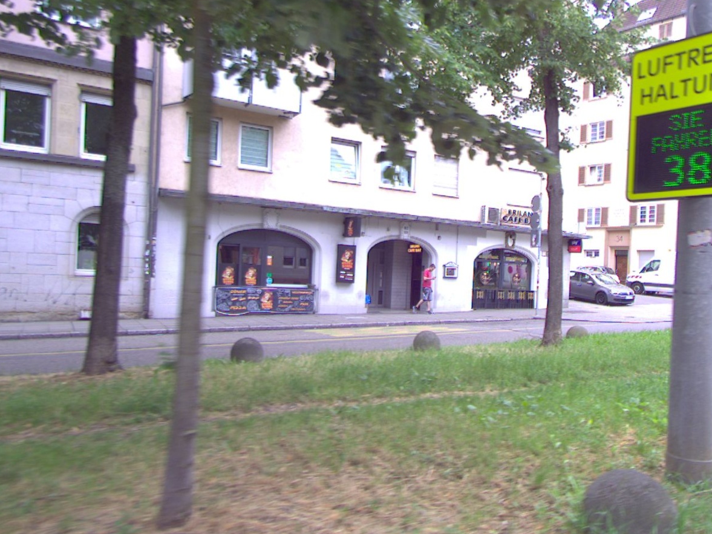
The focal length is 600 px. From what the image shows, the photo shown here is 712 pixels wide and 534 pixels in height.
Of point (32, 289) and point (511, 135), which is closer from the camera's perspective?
point (511, 135)

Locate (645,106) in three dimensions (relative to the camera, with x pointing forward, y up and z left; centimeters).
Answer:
(393, 105, -197)

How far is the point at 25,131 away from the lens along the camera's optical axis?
19.9 meters

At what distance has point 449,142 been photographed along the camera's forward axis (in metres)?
3.62

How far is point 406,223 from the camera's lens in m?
20.9

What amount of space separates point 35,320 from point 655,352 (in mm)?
13584

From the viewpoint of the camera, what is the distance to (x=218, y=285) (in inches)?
712

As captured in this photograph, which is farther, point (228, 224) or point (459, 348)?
point (228, 224)

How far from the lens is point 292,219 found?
1909cm

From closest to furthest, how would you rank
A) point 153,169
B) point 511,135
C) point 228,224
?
1. point 511,135
2. point 153,169
3. point 228,224

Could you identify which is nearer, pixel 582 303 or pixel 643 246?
pixel 582 303

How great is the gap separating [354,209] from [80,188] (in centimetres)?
813

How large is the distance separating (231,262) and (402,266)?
717 centimetres

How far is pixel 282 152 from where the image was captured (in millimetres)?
18881

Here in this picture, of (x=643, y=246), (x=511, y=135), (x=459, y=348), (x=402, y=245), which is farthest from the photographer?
(x=643, y=246)

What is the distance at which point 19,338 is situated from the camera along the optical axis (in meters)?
12.3

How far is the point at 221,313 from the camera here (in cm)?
1729

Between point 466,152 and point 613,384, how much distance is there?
3.83 metres

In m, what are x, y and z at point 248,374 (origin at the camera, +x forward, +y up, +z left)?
(6.78, -1.16, 1.19)

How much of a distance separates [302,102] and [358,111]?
0.35 m

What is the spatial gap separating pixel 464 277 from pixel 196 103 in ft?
65.6

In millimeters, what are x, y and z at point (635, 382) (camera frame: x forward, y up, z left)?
(6425, -1239, -3119)

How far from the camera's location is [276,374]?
21.9ft
